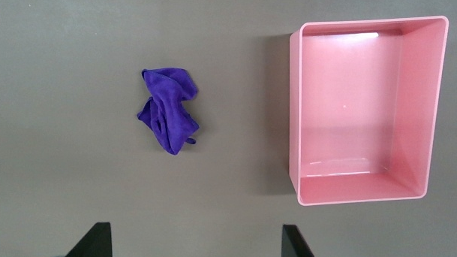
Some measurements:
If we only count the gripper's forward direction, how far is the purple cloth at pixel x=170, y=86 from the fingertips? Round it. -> 38 centimeters
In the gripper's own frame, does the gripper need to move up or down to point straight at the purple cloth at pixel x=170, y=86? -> up
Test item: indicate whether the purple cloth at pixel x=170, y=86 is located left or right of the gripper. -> left
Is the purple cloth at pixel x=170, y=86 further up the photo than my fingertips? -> yes
